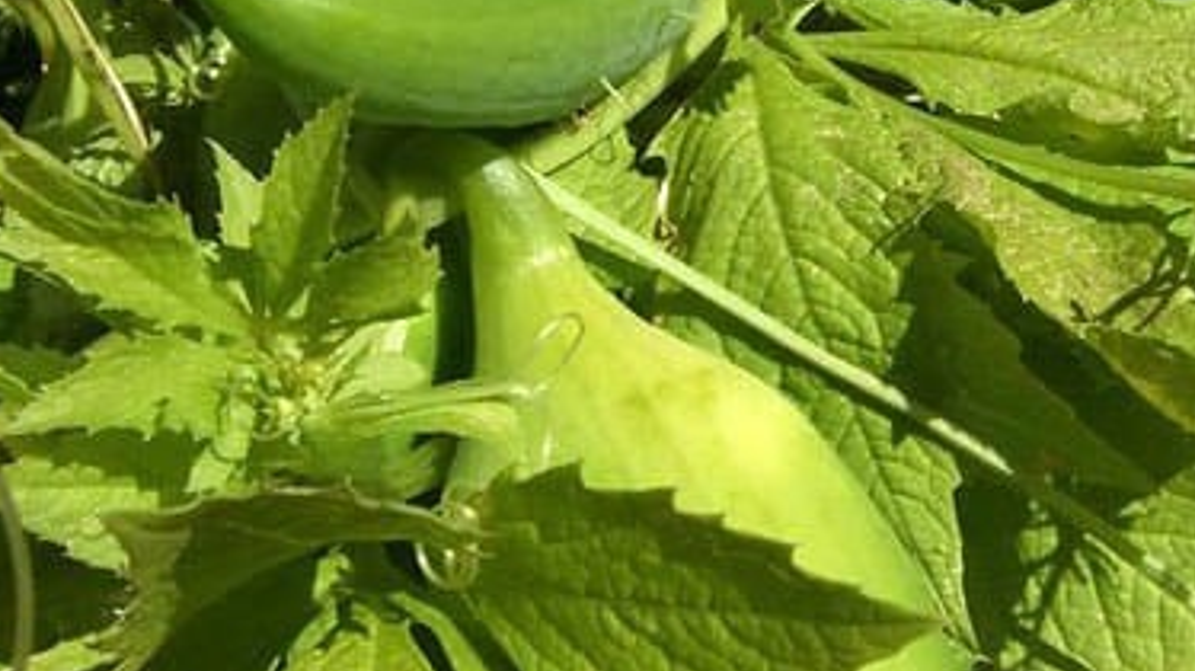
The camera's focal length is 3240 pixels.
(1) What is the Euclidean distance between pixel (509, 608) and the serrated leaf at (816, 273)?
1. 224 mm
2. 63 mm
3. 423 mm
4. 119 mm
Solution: 2
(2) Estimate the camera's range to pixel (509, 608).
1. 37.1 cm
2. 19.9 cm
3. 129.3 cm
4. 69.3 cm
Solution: 1
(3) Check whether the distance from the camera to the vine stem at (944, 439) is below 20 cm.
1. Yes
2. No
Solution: 2
